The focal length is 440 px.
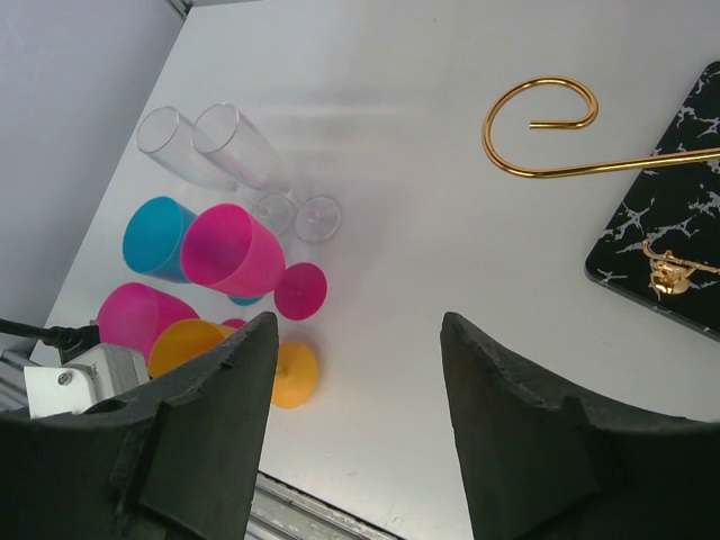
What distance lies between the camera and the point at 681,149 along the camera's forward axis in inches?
16.93

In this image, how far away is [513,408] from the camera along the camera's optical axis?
0.262 ft

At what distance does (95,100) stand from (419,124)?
605 mm

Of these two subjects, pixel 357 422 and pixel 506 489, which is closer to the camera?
pixel 506 489

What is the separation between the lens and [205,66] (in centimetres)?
77.5

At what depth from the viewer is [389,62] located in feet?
2.043

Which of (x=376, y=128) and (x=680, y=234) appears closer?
(x=680, y=234)

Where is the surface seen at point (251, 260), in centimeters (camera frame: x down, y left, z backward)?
(-0.9, 10.2, -40.0)

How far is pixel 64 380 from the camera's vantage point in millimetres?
198

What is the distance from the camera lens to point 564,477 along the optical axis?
6.1 centimetres

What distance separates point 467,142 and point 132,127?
67.3 centimetres

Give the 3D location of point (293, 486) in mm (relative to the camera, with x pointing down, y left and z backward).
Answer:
(239, 78, -482)

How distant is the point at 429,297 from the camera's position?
1.620 ft

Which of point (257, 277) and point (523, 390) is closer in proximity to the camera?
point (523, 390)

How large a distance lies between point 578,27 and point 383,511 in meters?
0.600

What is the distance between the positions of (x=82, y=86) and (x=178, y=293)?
0.440m

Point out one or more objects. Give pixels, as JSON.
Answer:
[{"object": "blue wine glass", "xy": [155, 234]}, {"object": "pink wine glass", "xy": [232, 251]}]

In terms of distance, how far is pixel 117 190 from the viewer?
75.4 cm
